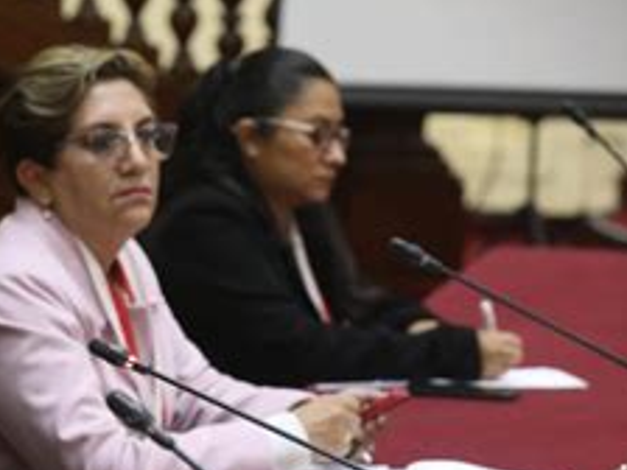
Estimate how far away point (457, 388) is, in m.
4.66
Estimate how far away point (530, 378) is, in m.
4.73
